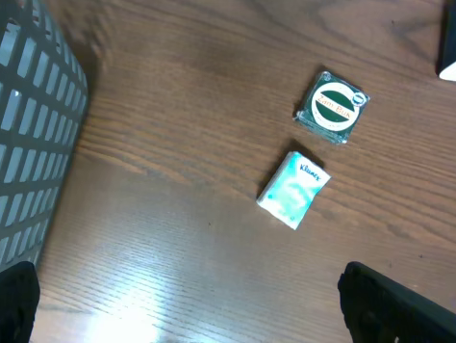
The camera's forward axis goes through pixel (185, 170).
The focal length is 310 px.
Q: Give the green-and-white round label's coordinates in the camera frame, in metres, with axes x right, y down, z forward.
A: (0.172, -0.079, 0.357)
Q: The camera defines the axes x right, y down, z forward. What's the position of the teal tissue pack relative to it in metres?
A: (0.127, 0.010, 0.348)
